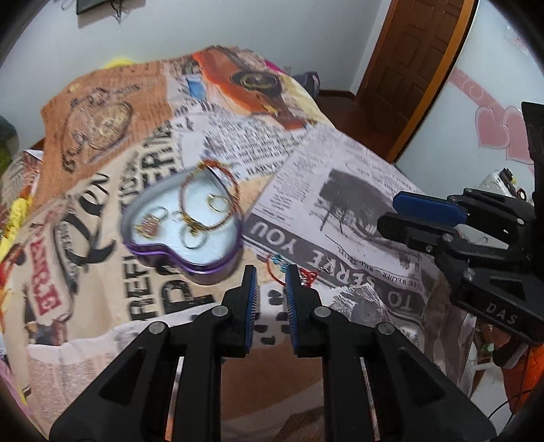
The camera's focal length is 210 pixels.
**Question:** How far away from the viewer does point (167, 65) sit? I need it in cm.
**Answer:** roughly 49.2 centimeters

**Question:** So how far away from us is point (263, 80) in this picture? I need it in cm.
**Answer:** roughly 51.4 centimeters

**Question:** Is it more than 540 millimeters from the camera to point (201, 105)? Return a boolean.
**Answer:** false

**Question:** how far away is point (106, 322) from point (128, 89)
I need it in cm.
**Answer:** roughly 52.6 centimeters

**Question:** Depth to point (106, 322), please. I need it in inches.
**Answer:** roughly 4.3 inches

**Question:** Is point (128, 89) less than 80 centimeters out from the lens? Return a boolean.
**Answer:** true

